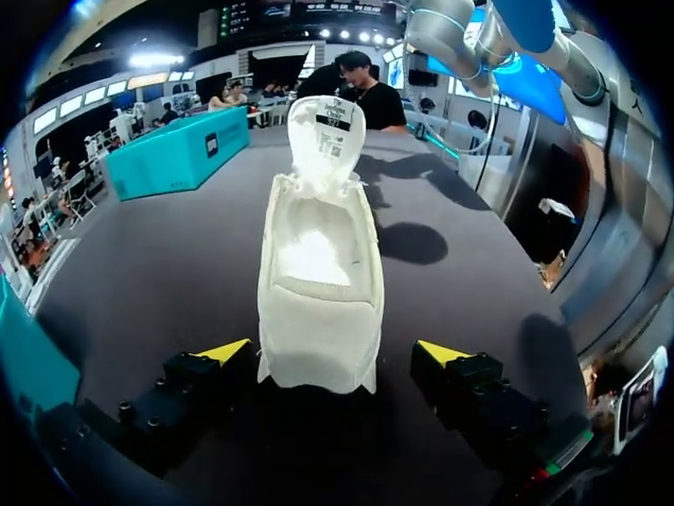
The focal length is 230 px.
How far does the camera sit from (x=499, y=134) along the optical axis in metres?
2.240

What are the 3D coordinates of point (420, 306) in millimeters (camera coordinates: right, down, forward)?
(86, 55, 217)

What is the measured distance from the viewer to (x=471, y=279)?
248mm

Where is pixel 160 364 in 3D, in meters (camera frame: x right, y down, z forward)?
(-0.166, 0.103, 0.142)

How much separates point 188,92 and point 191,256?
6.336 metres

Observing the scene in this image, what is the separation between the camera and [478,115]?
8.315 feet

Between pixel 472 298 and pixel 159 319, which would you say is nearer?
pixel 159 319

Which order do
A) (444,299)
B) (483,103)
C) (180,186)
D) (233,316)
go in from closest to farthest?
(233,316) < (444,299) < (180,186) < (483,103)

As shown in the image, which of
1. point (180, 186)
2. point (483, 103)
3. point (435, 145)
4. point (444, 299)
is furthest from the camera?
point (435, 145)

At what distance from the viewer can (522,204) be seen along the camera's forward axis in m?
1.359

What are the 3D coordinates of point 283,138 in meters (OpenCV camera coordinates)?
(-0.187, -0.404, 0.701)

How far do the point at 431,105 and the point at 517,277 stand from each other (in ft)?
17.196

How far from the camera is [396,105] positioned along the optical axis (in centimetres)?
115.9

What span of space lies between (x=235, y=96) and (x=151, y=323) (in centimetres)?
373.9

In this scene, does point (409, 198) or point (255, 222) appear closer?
point (255, 222)

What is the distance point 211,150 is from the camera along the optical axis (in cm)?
42.7

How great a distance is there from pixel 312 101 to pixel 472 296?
0.875ft

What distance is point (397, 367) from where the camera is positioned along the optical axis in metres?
0.168

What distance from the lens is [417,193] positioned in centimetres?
40.9

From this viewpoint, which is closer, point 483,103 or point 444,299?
point 444,299

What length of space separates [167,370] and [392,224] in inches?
12.40

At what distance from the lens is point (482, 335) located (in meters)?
0.189

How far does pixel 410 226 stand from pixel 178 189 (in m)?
0.471
